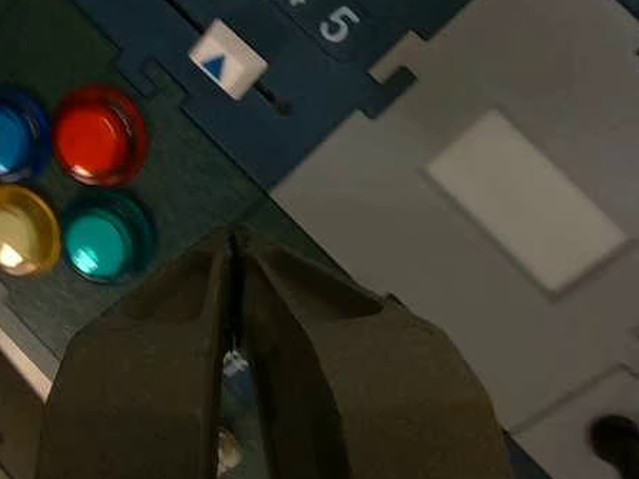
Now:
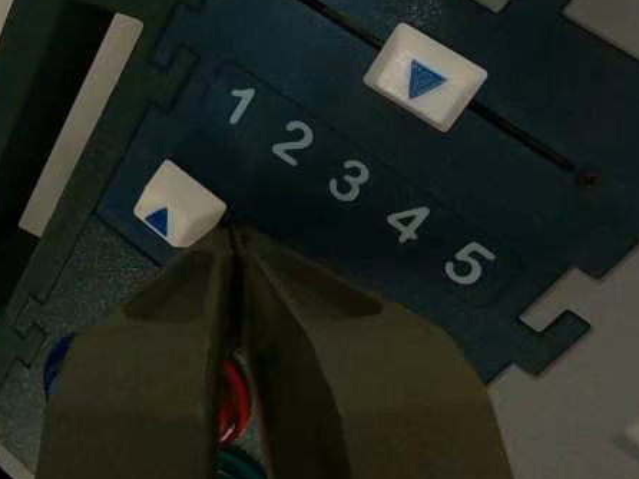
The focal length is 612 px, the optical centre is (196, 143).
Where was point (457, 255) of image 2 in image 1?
[331, 17]
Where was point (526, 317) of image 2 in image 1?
[373, 71]
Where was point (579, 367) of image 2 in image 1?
[403, 112]
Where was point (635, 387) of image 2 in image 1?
[438, 129]
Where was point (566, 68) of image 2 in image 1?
out of view
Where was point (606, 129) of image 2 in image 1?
out of view
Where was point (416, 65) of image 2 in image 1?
out of view
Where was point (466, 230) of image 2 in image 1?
out of view
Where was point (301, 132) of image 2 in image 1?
out of view
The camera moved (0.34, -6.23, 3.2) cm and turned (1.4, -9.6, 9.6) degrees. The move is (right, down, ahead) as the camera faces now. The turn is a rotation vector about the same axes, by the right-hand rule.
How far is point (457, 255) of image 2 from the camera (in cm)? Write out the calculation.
Match in image 1: (331, 17)
Lens distortion: small
With the camera's turn undone = (331, 17) rotated by (-1.4, 9.6, -9.6) degrees = (419, -4)
Parallax in y = -4 − 255 = -259 px
Pixels from centre = -4 − 143 = -147 px
Depth = (focal length × move down − pixels from centre × move ahead) ÷ parallax = (612 × (-6.23) − (-147) × 3.2) ÷ (-259) = (-3812.76 − (-470.4)) ÷ (-259) = -3342.36 ÷ (-259) = 12.9 cm
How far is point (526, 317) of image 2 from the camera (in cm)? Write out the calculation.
Match in image 1: (373, 71)
Lens distortion: small
With the camera's turn undone = (373, 71) rotated by (-1.4, 9.6, -9.6) degrees = (475, 43)
Parallax in y = 43 − 317 = -274 px
Pixels from centre = 43 − 143 = -100 px
Depth = (focal length × move down − pixels from centre × move ahead) ÷ parallax = (612 × (-6.23) − (-100) × 3.2) ÷ (-274) = (-3812.76 − (-320)) ÷ (-274) = -3492.76 ÷ (-274) = 12.7 cm
